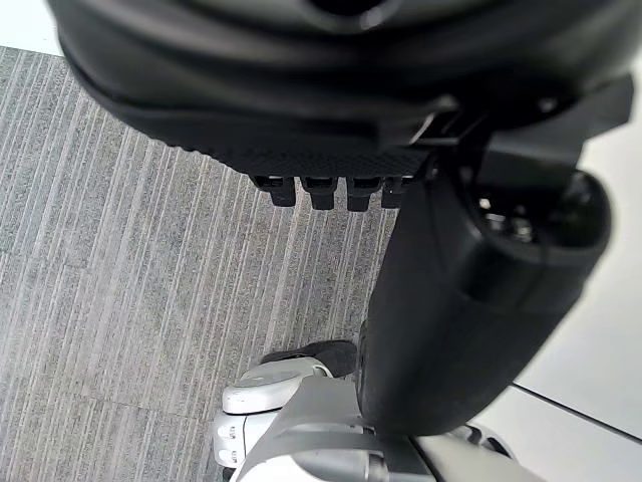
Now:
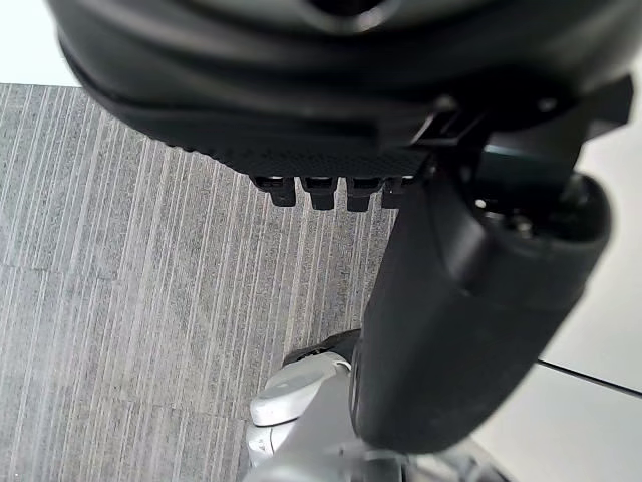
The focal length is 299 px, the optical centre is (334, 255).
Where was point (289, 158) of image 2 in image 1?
on the gripper
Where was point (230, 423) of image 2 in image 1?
[200, 425]
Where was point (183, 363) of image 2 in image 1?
[153, 360]
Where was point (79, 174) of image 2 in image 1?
[52, 150]
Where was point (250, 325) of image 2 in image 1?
[229, 326]
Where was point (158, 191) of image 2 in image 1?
[140, 177]
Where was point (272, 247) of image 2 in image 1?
[258, 247]
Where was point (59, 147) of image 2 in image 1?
[31, 118]
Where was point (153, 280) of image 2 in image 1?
[127, 272]
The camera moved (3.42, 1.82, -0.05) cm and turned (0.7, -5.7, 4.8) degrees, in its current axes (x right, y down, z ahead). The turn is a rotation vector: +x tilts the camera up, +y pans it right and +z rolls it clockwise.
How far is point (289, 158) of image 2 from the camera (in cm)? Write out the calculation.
Match in image 1: it moves with the camera, so can't triangulate
Estimated depth: about 6.7 cm
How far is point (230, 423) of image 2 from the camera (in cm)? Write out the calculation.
Match in image 1: (200, 425)
Lens distortion: small
Corrected for the turn = (200, 425) rotated by (-0.7, 5.7, -4.8) degrees = (248, 433)
Shift in x = 248 - 230 = 18 px
Pixels from centre = 248 - 334 = -86 px
Depth = (focal length * move right - pixels from centre * move ahead) / shift = (299 * 3.42 - (-86) * (-0.05)) / 18 = (1022.58 - 4.3) / 18 = 1018.28 / 18 = 56.6 cm
